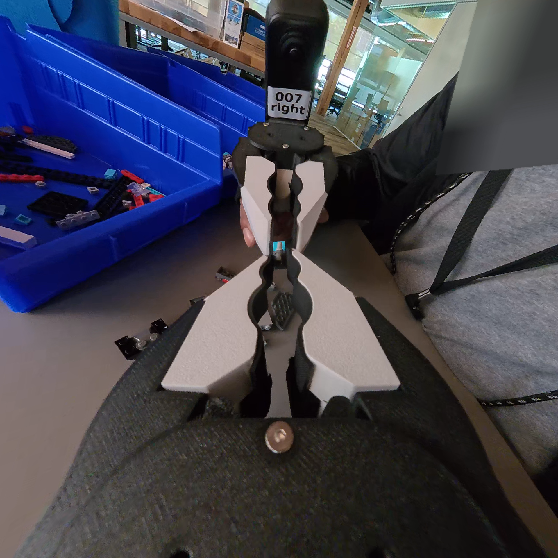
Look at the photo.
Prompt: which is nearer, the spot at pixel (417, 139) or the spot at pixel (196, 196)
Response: The spot at pixel (196, 196)

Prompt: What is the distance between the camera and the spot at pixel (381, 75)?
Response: Around 4.751 m

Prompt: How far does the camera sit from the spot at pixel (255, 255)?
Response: Around 0.282 m

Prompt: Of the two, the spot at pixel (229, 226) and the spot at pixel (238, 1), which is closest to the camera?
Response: The spot at pixel (229, 226)

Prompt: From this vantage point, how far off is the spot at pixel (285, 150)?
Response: Around 0.210 m

